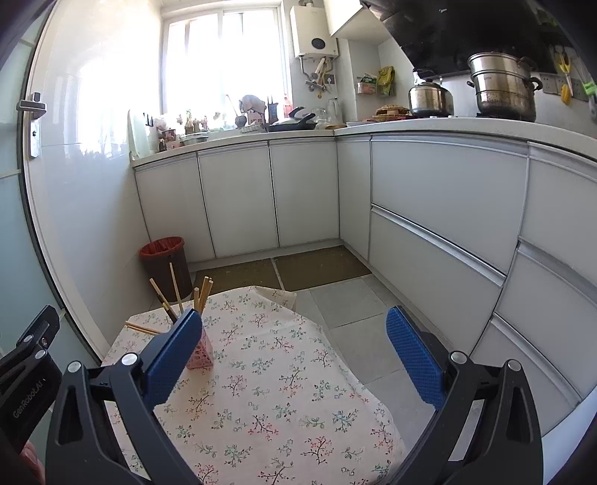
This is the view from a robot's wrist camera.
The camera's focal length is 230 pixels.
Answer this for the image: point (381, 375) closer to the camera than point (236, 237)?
yes

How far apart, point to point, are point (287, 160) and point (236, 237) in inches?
approximately 21.1 in

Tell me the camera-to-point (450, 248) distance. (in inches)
approximately 23.3 in

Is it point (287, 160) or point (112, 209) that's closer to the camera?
point (112, 209)

